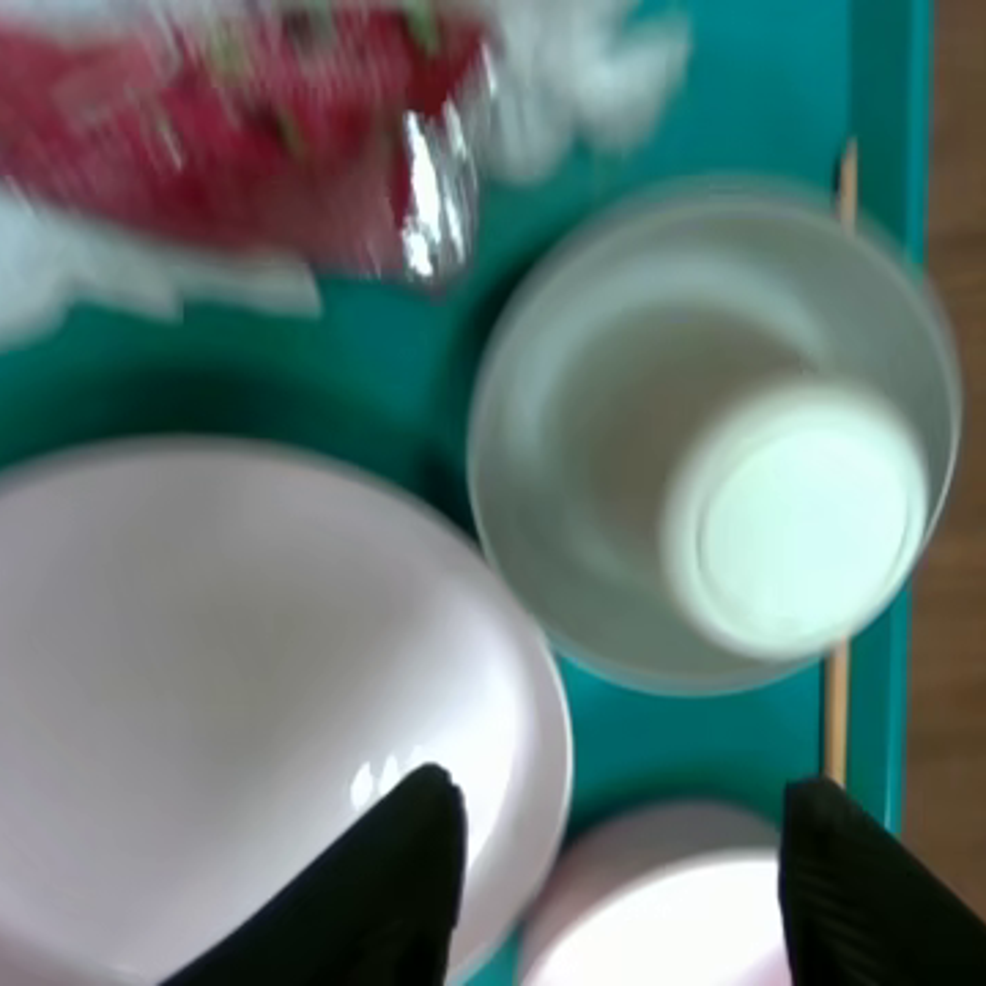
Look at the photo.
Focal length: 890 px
Moving straight along its axis, the tool tip reaches the level of the wooden stick at (833, 699) after sixteen centimetres.
From the fingertips, the distance to the large white plate at (157, 713) comes to nineteen centimetres.
Measured along the approach axis, the fingertips are short of the smaller pale dish at (664, 918) by ten centimetres.
Given the upturned white cup at (801, 521) and the grey-rimmed bowl at (568, 439), the closer one to the gripper is the upturned white cup.
The up/down offset of the red wrapper at (130, 110) from the tool axis, in the end effector's frame, is six centimetres up.
Depth-wise, along the approach, the red wrapper at (130, 110) lies in front of the fingers by twelve centimetres.
Lining my fingers up with the red wrapper at (130, 110) takes a sideways move of ten centimetres left.
